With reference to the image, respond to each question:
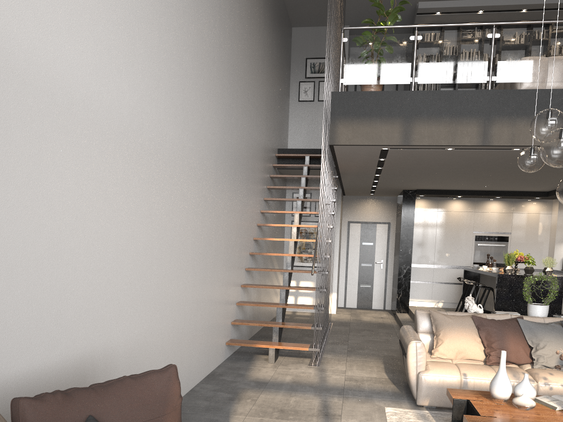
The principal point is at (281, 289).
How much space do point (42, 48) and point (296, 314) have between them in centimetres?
814

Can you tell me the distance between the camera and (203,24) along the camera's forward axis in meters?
4.63

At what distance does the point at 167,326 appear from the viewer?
4.12 metres

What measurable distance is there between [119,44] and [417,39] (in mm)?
3713

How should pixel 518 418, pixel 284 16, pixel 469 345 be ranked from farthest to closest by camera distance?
pixel 284 16
pixel 469 345
pixel 518 418

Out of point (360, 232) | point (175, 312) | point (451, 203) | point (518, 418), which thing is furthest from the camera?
point (360, 232)

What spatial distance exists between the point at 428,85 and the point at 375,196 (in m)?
2.68

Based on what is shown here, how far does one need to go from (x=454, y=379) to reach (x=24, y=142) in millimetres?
3799

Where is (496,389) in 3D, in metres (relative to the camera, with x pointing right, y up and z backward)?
(1.58, -0.73, -3.52)

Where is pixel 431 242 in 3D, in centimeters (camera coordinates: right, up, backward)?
(315, 99, -1008)

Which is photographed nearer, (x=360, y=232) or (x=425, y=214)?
(x=425, y=214)

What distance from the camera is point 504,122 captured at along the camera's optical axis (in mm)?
5298

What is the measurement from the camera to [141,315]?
3.59 meters

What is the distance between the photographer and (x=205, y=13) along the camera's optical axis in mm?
4660

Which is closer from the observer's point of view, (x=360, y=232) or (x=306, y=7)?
(x=306, y=7)

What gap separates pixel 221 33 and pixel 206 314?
120 inches

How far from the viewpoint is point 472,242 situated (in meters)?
9.96

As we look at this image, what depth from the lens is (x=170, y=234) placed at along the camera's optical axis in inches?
160

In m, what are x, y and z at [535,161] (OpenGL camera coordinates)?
(1.82, 0.92, -3.45)

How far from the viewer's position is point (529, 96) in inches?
206

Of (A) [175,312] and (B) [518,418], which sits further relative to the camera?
(A) [175,312]

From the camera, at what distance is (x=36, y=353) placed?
2.41 metres

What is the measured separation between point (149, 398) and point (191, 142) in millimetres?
3000
